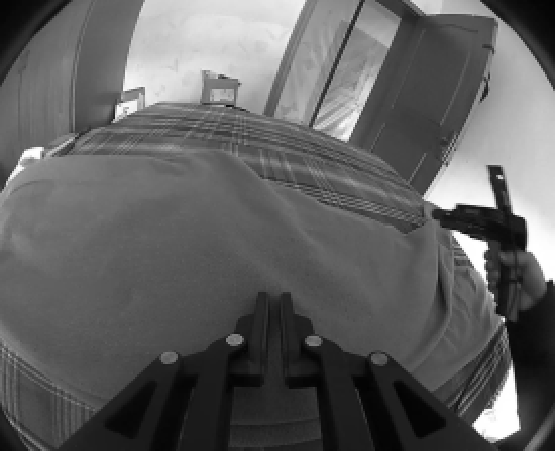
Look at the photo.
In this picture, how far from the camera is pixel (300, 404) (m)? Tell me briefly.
Roughly 0.090 meters from the viewpoint.
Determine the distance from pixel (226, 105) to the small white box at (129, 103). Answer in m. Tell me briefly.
approx 0.583 meters
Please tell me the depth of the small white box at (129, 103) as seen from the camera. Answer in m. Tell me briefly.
0.794 meters from the camera.
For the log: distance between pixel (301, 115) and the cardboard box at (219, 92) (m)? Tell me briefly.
It comes to 0.794 meters.
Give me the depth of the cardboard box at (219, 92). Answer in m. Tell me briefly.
0.913 meters.
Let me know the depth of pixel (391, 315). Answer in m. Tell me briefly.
Approximately 0.139 meters.
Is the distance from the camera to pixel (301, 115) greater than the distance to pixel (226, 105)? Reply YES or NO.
YES
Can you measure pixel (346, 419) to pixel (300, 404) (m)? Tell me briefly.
Estimated: 0.062 meters.
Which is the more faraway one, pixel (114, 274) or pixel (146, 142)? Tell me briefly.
Pixel (146, 142), by depth.
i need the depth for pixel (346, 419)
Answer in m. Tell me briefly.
It's 0.041 meters away.
